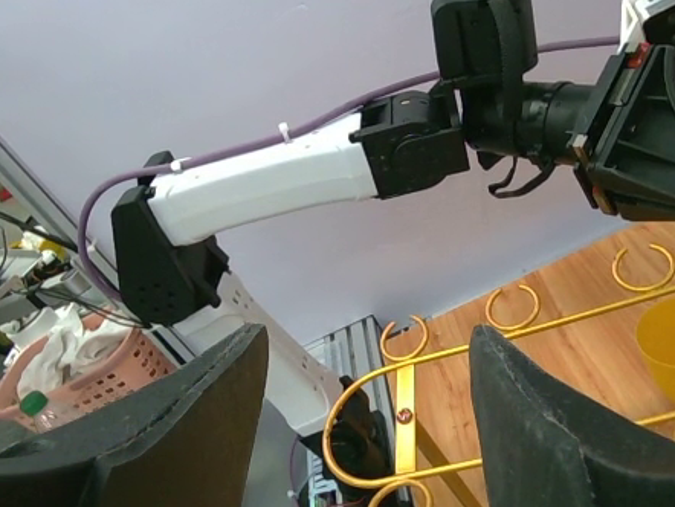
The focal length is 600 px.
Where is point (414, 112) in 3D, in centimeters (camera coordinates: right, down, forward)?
(5.8, -10.5, 44.1)

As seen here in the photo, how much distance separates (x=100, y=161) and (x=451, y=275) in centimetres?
54.1

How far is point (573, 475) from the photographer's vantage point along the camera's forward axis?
2.49 inches

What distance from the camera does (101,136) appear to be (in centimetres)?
80.0

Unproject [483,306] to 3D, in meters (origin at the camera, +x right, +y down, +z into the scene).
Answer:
(0.219, 0.079, 0.875)

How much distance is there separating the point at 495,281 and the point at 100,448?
0.936m

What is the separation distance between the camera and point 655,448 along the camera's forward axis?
7.0 cm

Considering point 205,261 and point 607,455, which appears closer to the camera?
point 607,455

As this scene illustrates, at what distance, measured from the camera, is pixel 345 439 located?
0.639 m

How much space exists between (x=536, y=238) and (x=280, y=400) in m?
0.524

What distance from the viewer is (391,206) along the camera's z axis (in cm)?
88.5

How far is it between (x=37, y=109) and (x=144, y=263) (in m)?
0.394

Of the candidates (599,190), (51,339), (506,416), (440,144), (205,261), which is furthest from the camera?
(51,339)

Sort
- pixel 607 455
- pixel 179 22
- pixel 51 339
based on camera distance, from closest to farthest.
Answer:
pixel 607 455, pixel 179 22, pixel 51 339

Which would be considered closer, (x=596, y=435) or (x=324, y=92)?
(x=596, y=435)

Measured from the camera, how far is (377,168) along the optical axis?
449 mm

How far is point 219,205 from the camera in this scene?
0.485 m

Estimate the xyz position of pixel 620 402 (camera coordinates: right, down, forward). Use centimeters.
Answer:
(32.0, 16.9, 64.1)

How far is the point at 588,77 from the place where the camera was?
31.40 inches

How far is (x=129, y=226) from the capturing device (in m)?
0.490

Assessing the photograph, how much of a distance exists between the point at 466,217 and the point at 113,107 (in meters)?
0.513

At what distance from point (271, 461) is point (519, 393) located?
31.80 inches

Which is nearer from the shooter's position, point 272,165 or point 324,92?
point 272,165
